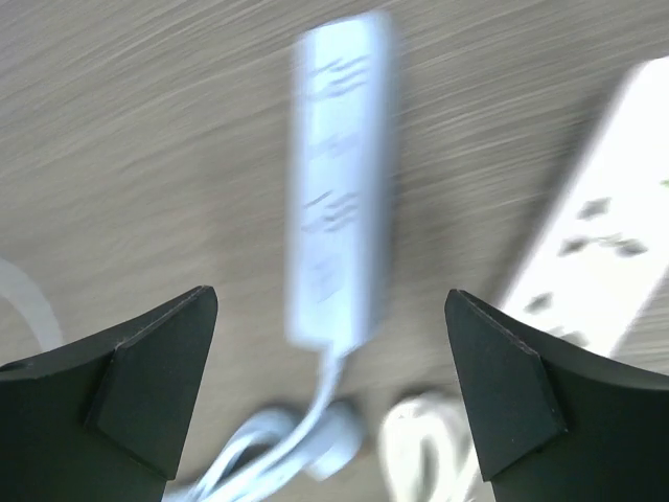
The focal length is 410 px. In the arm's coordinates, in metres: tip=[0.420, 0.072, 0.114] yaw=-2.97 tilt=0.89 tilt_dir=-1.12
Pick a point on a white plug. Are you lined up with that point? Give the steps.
White plug: at (342, 169)
Spot straight below the gripper: (374, 281)
Gap right in the picture: about -0.016 m
Gap up in the picture: about 0.059 m
Picture right, in the arm's axes = (cos(yaw), sin(yaw)) = (cos(-2.97), sin(-2.97)) = (-0.985, -0.171)
Picture up, in the arm's axes = (-sin(yaw), cos(yaw)) = (0.171, -0.985)
Move = gap right * picture right + gap up * picture up = -0.016 * (-0.985, -0.171) + 0.059 * (0.171, -0.985) = (0.026, -0.055) m
New position = tip + move = (0.420, 0.072) + (0.026, -0.055) = (0.446, 0.017) m
Length of the move = sqrt(0.026^2 + (-0.055)^2) = 0.061 m
Lined up (within 0.02 m)? 0.061 >= 0.02, so no
